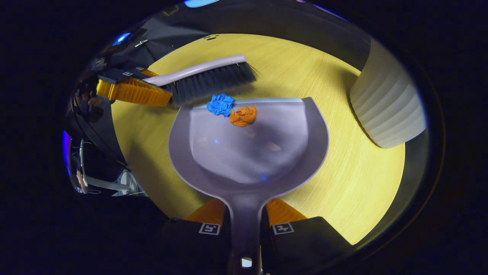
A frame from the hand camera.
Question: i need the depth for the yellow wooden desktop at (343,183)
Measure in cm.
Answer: It's about 13.2 centimetres away.

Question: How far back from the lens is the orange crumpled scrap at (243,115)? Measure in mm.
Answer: 170 millimetres, roughly.

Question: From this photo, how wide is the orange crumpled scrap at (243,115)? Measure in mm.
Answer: The orange crumpled scrap at (243,115): about 38 millimetres.

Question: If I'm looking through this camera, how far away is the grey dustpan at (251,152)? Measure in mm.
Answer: Somewhere near 161 millimetres.

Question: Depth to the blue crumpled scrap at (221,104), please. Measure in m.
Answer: The depth is 0.175 metres.

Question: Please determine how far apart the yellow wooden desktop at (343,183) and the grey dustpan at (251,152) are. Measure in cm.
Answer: Around 15.7 centimetres, point to point.

